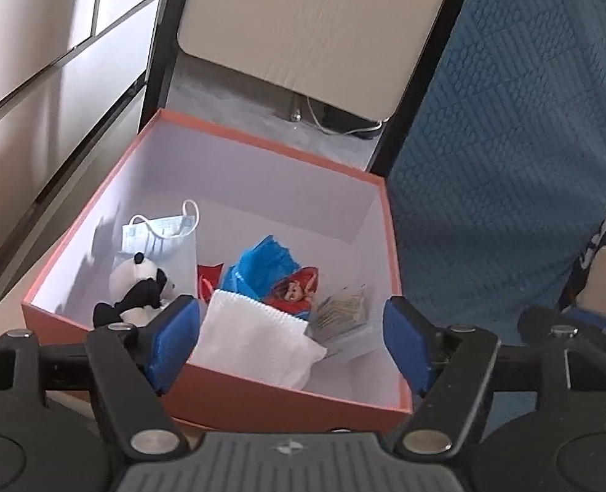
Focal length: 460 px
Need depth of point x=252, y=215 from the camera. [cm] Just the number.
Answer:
63.0
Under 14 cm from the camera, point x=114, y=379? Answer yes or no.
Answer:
yes
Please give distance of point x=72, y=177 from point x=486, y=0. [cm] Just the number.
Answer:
73.2
